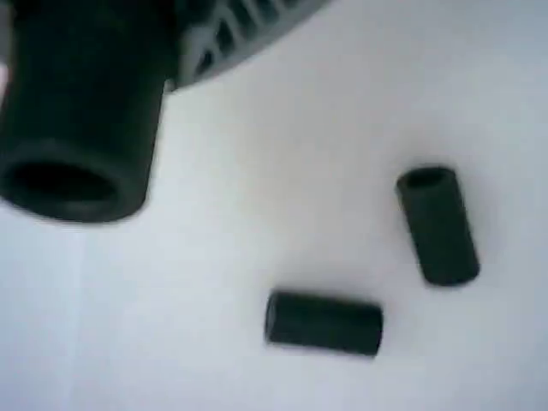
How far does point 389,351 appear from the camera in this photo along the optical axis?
226mm

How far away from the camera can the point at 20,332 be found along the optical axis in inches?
8.88

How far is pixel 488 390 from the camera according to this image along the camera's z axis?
0.718 feet

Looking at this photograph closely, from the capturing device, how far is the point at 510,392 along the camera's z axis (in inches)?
8.61

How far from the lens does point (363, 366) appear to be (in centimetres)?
22.2

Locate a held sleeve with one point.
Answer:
[82, 128]
